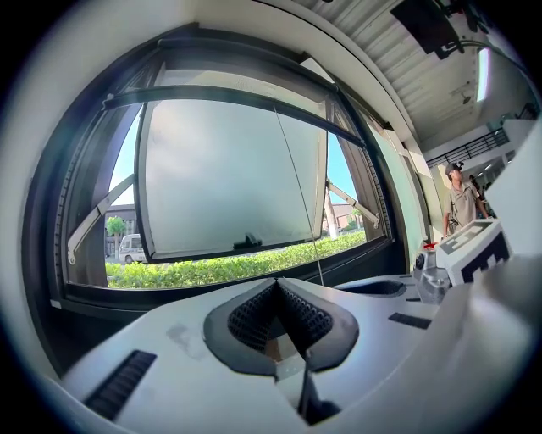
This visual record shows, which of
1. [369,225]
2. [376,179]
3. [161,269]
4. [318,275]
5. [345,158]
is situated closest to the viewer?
[318,275]

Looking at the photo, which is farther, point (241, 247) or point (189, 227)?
point (241, 247)

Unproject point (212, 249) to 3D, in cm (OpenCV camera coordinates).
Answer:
(-23.0, 12.7, 46.0)

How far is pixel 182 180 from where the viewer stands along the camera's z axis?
1.252ft

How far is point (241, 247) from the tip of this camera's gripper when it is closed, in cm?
41.7

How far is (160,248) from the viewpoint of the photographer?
14.88 inches

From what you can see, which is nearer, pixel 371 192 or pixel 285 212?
pixel 371 192

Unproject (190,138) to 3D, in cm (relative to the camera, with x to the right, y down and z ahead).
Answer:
(-28.7, -27.6, 36.4)

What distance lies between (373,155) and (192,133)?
67.3cm

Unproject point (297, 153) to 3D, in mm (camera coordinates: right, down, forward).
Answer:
(116, -297, 552)

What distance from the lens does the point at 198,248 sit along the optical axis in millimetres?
440

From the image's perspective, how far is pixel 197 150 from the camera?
384mm

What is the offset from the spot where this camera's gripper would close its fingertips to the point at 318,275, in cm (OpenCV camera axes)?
(6.5, 4.0, 7.4)

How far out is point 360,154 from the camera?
16.62 inches

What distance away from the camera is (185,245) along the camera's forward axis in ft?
1.370

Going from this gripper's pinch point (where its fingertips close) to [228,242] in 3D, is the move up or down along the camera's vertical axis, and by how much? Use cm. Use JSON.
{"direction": "down", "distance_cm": 5.0}

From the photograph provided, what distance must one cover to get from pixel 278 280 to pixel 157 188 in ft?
1.621

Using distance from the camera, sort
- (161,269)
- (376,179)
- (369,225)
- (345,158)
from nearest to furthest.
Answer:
(376,179) → (369,225) → (345,158) → (161,269)

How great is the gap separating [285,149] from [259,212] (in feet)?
0.991

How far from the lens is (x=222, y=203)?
458mm

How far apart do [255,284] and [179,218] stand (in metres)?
0.442

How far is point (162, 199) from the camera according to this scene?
36.1 cm

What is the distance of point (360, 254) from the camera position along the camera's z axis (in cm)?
24.7

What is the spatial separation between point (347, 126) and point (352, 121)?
0.033 m

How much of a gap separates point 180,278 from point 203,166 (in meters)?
0.997

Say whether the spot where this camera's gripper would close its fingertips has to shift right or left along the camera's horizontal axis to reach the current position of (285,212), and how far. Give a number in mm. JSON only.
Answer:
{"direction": "right", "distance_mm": 52}

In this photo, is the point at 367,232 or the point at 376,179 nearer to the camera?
the point at 376,179
